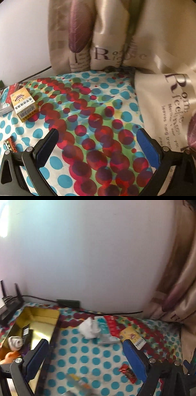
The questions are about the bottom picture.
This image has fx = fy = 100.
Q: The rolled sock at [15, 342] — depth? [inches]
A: It's about 9.1 inches away.
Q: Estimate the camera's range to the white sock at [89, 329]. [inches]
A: Somewhere near 11.6 inches.
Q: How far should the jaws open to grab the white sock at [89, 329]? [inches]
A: Just about 2.5 inches.
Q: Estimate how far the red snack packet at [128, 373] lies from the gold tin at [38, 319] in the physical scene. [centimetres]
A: Around 36.9 centimetres, point to point.
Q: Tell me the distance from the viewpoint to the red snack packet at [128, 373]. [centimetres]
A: Estimated at 22.5 centimetres.
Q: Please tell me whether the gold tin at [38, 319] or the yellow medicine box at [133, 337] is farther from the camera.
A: The gold tin is the more distant one.
